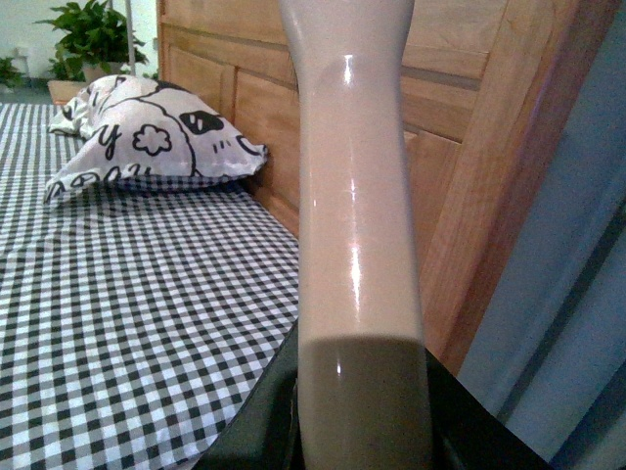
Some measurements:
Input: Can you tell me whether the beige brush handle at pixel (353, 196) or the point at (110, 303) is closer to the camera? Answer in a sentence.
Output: The beige brush handle at pixel (353, 196) is closest.
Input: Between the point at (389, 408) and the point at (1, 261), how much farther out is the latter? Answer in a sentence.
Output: It's 468 mm deeper.
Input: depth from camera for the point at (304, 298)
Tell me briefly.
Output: Around 74 mm.
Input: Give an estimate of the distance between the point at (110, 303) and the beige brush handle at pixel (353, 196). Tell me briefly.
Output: approx 499 mm
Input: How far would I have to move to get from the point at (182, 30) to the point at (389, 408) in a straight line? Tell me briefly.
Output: 1305 mm
